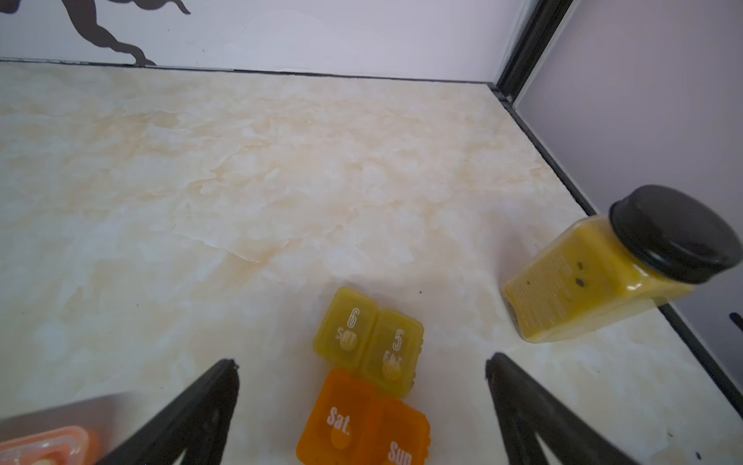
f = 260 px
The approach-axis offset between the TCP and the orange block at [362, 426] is 0.015 meters.
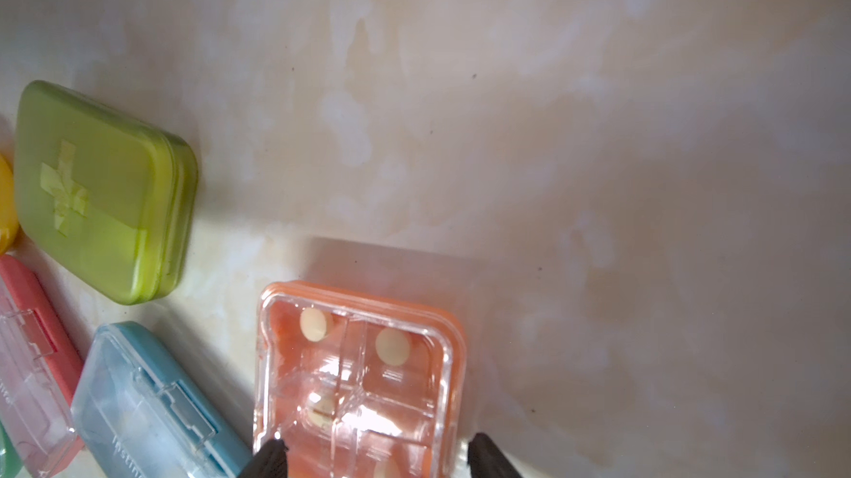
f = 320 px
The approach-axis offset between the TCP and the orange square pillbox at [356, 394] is 0.014 meters.
